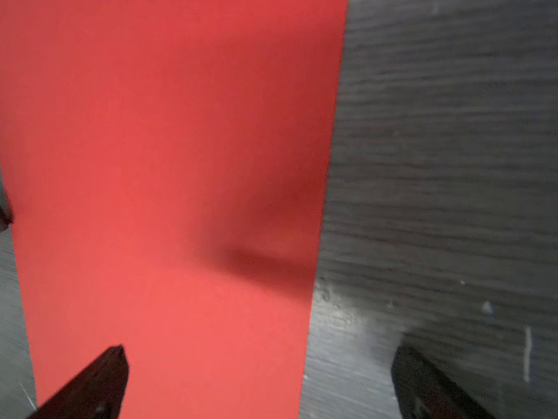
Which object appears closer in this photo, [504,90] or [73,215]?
[504,90]

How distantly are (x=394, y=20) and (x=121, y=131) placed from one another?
11.5 cm

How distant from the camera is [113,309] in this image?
154 mm

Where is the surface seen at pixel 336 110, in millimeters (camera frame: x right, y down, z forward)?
(18, -29, 88)

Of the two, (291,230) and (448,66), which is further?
(291,230)

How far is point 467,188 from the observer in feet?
0.263

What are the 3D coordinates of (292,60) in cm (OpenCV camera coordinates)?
(0.4, -4.5, 8.9)

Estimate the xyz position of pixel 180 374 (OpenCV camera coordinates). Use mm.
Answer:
(-51, 79, 144)

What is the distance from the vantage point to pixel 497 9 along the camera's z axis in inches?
2.73

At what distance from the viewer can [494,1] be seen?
69 millimetres

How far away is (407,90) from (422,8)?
0.019 m

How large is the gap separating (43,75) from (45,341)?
0.170 meters

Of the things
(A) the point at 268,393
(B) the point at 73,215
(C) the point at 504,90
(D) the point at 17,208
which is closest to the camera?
(C) the point at 504,90

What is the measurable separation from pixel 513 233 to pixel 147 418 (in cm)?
20.0

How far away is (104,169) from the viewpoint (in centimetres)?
13.2

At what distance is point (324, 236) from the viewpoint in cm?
9.9

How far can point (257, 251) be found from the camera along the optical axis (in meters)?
0.111

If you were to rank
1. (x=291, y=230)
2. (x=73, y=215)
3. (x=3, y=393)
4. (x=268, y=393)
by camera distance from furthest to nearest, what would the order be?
(x=3, y=393) > (x=73, y=215) > (x=268, y=393) > (x=291, y=230)

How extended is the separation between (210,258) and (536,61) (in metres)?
0.118

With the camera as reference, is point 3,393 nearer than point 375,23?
No

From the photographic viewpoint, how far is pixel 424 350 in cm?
9.5

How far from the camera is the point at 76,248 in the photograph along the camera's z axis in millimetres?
155

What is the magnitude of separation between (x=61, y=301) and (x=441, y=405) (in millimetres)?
207
